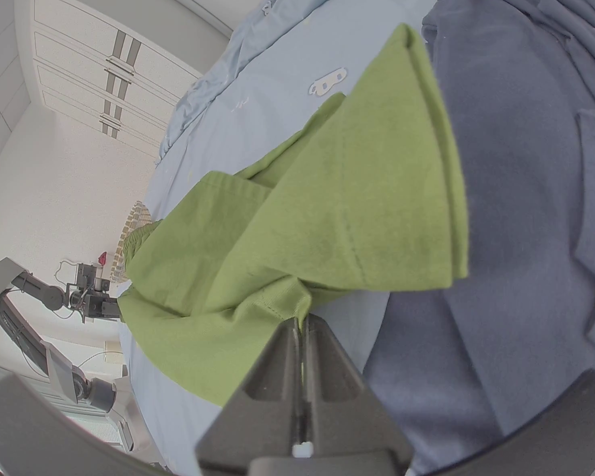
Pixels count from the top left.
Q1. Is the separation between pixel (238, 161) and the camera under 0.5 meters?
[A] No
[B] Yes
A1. B

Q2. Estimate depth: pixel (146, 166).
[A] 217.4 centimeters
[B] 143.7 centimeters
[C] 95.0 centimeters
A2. A

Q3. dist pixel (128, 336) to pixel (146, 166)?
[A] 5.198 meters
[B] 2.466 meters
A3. B

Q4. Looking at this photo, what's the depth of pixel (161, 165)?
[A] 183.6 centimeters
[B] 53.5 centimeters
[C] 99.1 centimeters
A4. C

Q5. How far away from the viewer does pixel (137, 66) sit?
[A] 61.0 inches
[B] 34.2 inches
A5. B

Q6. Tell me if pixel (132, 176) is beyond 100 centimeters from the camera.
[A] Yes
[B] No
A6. A

